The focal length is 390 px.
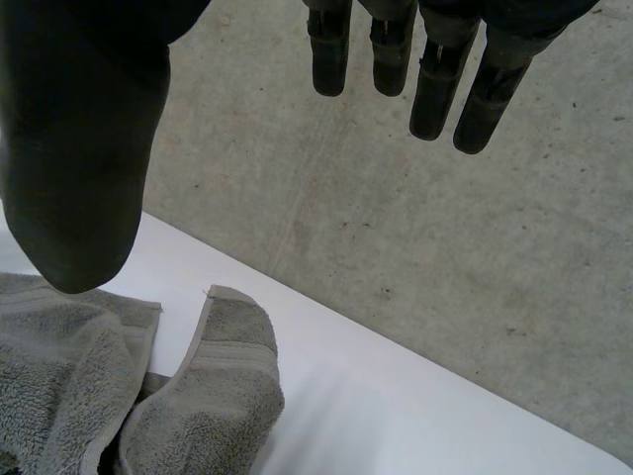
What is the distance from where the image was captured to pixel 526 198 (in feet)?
1.888

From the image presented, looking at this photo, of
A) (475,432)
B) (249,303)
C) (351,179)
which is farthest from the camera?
(351,179)

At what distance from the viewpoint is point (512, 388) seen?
616 millimetres

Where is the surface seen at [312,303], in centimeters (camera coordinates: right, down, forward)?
(-0.2, 12.3, 69.5)

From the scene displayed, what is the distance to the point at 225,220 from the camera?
0.760 meters

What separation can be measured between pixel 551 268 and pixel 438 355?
0.223 metres

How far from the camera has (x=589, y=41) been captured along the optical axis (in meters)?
0.525

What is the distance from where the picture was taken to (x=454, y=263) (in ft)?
2.045

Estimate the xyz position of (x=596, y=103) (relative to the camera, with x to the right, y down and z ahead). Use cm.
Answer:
(39.1, -18.0, 53.1)

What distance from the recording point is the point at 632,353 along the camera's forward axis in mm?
554

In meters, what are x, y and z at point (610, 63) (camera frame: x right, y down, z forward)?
(0.401, -0.230, 0.520)

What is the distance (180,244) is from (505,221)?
561 millimetres

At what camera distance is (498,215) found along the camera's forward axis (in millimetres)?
592

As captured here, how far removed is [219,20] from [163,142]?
0.255 metres

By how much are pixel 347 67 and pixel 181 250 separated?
43.0cm

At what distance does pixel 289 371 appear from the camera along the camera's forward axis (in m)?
0.471

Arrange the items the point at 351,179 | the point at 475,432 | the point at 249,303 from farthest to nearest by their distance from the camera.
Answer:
the point at 351,179, the point at 475,432, the point at 249,303

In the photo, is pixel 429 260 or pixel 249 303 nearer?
pixel 249 303

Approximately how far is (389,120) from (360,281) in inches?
10.81

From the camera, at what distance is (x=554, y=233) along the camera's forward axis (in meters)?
0.568

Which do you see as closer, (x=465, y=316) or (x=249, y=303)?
(x=249, y=303)

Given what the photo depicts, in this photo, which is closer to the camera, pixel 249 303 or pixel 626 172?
pixel 249 303

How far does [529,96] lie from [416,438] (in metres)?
0.488
